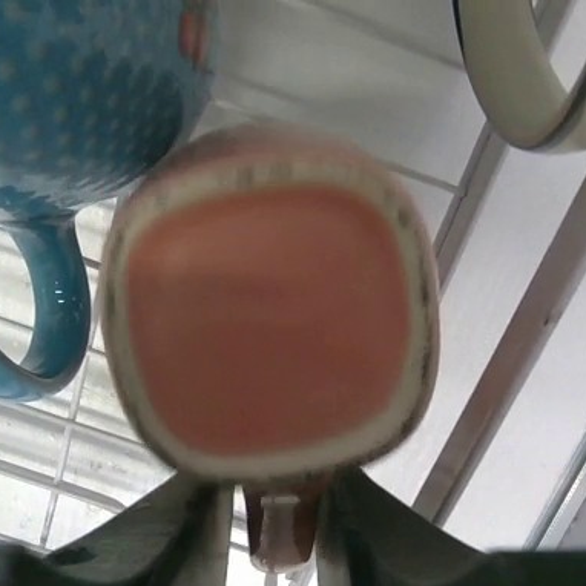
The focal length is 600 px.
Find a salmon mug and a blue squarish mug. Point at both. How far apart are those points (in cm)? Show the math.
Salmon mug: pixel (270, 315), depth: about 9.2 cm
Blue squarish mug: pixel (8, 114), depth: about 7.5 cm
Gap across the image: about 4.1 cm
Depth gap = 9.2 - 7.5 = 1.7 cm
Straight-line distance = sqrt(gap across the image^2 + depth gap^2) = sqrt(4.1^2 + 1.7^2) = 4.4 cm
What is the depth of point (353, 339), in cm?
9.3
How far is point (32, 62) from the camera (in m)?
0.074
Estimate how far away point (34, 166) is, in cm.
8.6
